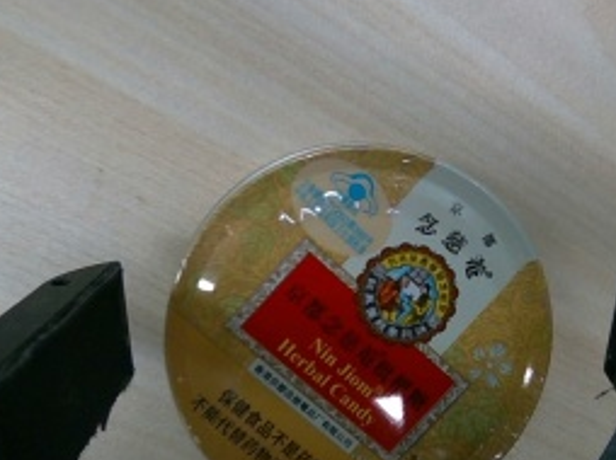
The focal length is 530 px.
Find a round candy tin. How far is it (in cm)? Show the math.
Position in the image: (360, 318)
Opposite edges: (166, 335), (549, 335)
Apparent size = 549 - 166 = 383 px
Actual size ~ 6.9 cm
Depth = focal length * actual size / apparent size = 530 * 6.9 / 383 = 9.5 cm
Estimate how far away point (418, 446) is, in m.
0.097
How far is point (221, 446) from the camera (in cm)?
9.4
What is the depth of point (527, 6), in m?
0.113
